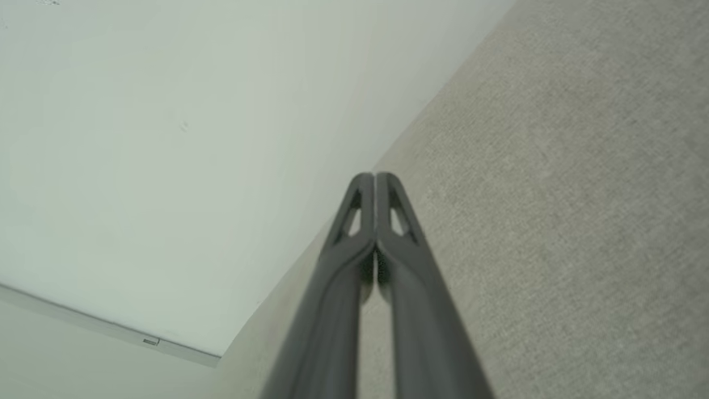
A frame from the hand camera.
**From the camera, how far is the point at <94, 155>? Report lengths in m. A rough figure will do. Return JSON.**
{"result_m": 0.73}

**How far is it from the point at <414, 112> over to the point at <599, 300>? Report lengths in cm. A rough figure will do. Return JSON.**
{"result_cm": 51}

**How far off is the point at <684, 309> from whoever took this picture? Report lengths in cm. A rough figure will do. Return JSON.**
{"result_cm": 14}

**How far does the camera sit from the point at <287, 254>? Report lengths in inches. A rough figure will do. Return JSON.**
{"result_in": 34}

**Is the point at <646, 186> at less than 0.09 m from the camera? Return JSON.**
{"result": false}

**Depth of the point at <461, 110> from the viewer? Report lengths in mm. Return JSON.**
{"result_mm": 356}

